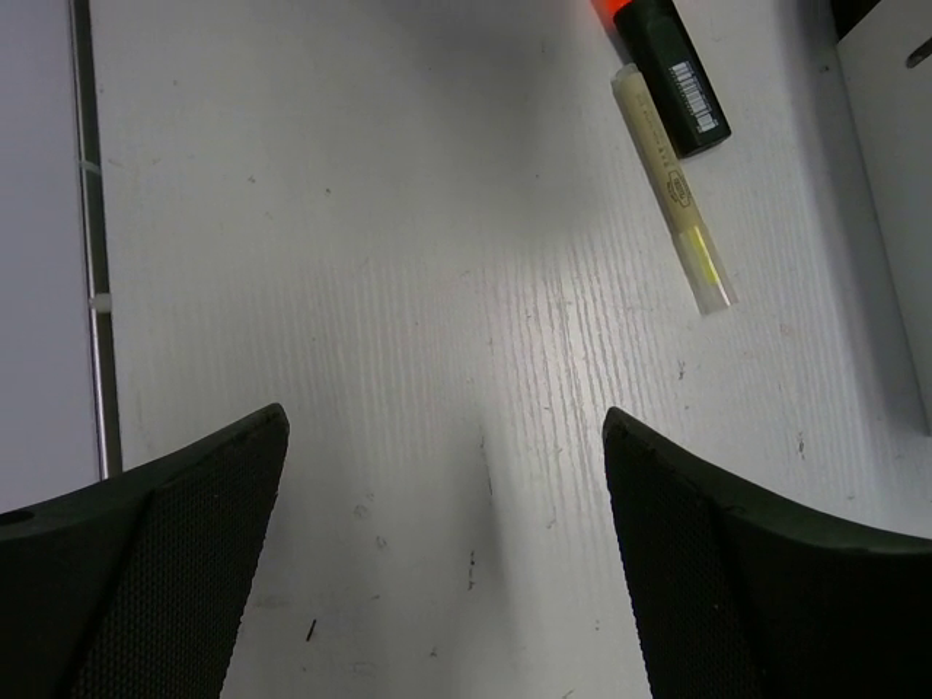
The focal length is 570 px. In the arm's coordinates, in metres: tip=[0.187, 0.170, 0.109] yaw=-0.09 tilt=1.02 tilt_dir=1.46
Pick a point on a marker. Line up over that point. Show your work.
Marker: at (693, 246)
Spot straight below the gripper: (444, 425)
Error right in the picture ≈ 0.109 m
Error up in the picture ≈ 0.078 m
Picture right, in the arm's axes = (cos(yaw), sin(yaw)) = (cos(-0.09), sin(-0.09)) = (0.996, -0.090)
Picture up, in the arm's axes = (-sin(yaw), cos(yaw)) = (0.090, 0.996)
Move = error right × picture right + error up × picture up = 0.109 × (0.996, -0.090) + 0.078 × (0.090, 0.996) = (0.116, 0.068) m
Target = tip + move = (0.187, 0.170) + (0.116, 0.068) = (0.303, 0.238) m
Distance to move = √(0.116² + 0.068²) = 0.134 m
Lined up before moving (within 0.02 m)? 0.134 ≥ 0.02, so no
